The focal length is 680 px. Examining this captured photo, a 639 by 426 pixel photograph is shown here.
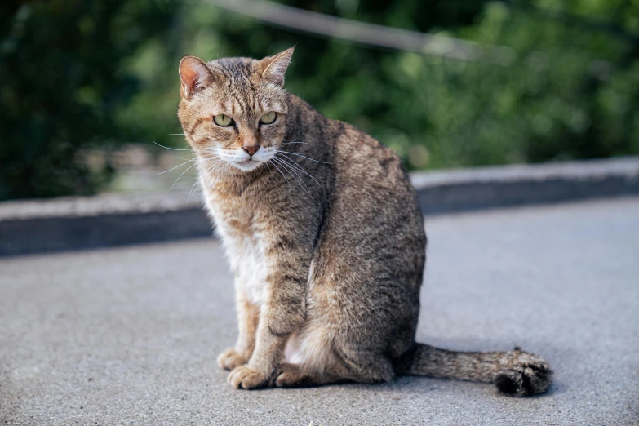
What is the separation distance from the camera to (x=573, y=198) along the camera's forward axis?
5.79 metres

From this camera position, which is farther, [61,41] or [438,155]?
[438,155]

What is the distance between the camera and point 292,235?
2.72 metres

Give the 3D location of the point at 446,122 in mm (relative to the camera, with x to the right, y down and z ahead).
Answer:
(1198, -849, 6430)

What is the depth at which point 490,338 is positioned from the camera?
129 inches

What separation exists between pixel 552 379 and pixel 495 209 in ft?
9.60

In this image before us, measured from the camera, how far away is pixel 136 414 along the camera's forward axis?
8.24ft

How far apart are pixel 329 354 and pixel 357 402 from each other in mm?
233

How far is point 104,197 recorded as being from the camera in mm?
4785

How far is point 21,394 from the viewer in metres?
2.67

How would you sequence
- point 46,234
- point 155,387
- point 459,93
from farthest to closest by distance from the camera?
1. point 459,93
2. point 46,234
3. point 155,387

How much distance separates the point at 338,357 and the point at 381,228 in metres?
0.55

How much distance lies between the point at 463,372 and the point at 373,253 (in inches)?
23.7

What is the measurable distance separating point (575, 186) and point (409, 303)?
3.53 meters

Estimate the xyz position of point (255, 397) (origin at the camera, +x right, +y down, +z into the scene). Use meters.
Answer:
(-0.25, 0.72, 2.67)

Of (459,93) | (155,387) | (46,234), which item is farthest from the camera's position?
(459,93)

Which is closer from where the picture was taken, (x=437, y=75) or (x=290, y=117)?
(x=290, y=117)

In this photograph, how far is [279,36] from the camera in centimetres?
791

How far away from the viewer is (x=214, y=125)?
2736 millimetres

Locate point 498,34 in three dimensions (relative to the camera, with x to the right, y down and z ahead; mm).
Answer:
(1747, -1743, 6680)

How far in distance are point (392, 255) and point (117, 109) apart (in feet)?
10.8

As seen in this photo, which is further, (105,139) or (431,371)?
(105,139)

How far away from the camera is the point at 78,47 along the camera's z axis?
4.94 metres
